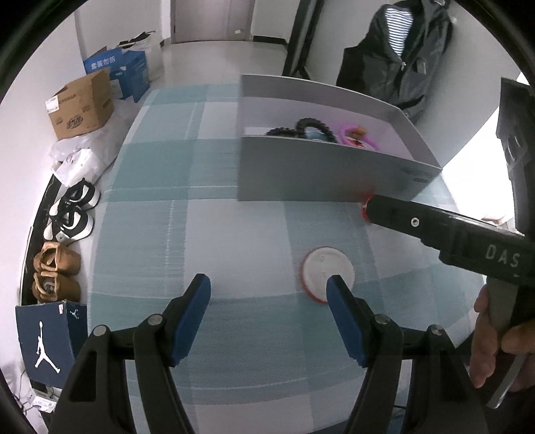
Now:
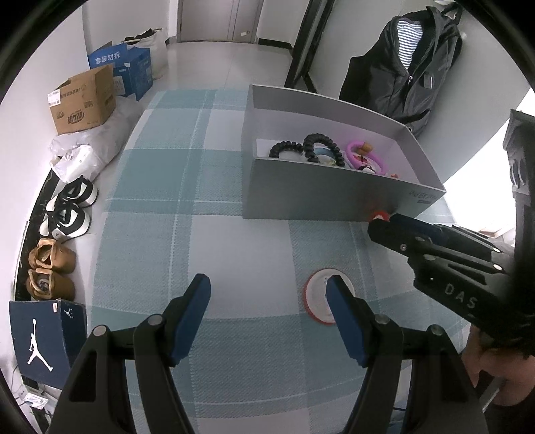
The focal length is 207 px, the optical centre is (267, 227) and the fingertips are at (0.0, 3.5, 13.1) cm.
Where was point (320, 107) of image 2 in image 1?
[312, 93]
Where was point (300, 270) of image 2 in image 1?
[296, 249]
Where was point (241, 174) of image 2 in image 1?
[235, 160]
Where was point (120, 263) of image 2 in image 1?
[118, 252]
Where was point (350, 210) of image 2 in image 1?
[345, 190]
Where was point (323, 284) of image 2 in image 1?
[320, 262]
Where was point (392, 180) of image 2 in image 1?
[384, 156]
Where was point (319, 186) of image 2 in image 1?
[311, 164]
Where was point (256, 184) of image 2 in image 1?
[248, 165]
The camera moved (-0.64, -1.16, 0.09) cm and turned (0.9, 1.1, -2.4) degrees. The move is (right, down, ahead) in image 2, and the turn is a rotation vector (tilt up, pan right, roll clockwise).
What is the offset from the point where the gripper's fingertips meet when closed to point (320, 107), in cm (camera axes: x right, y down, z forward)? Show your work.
Same point in image 1: (312, 93)
Lens distortion: too large to triangulate
Depth by eye ≈ 16.6 cm
Right of the camera ≈ 5.0 cm
Down from the camera ≈ -11.3 cm
From the fingertips = (right, down, depth) − fingertips = (5.0, -11.3, 16.6) − (0.0, 3.5, 13.1) = (5.0, -14.8, 3.5) cm
Would the fingertips close on that exact spot? no
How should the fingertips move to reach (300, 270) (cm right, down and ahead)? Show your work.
Same point in image 1: (296, 249)
Lens distortion: small
Without the rotation = (296, 249) rotated by (-0.9, -1.1, 2.4) degrees = (291, 253)
Disparity in y = 253 − 270 = -17 px
Pixels from centre = 253 − 227 = 26 px
Depth = (focal length × move down − pixels from centre × move ahead) / disparity = (207 × (-1.16) − 26 × 0.09) / (-17) = (-240.12 − 2.34) / (-17) = -242.46 / (-17) = 14.3 cm
Right of the camera = (x − centre x) × depth / focal length = (300 − 267) × 14.3 / 207 = 2.3 cm
Down from the camera = (y − centre y) × depth / focal length = (270 − 227) × 14.3 / 207 = 3.0 cm
From the fingertips = (right, down, depth) − fingertips = (2.3, 3.0, 14.3) − (0.0, 3.5, 13.1) = (2.3, -0.5, 1.2) cm
Would the fingertips close on that exact spot? maybe
